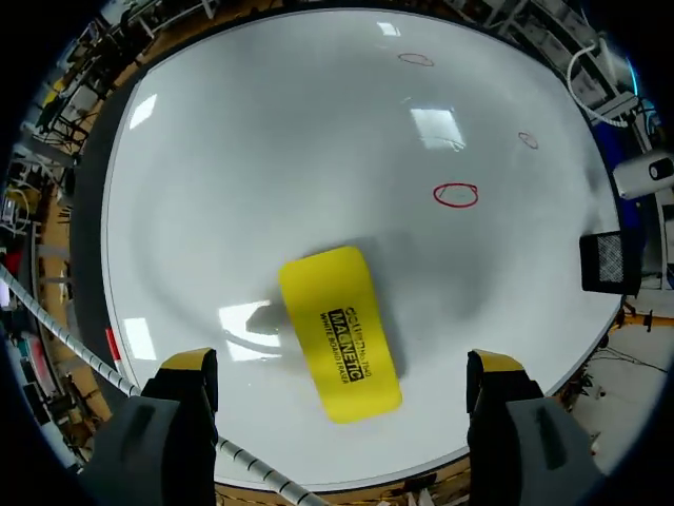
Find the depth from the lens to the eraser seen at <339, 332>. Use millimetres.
I'd estimate 116 millimetres.
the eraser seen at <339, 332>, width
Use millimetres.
Probably around 46 millimetres.
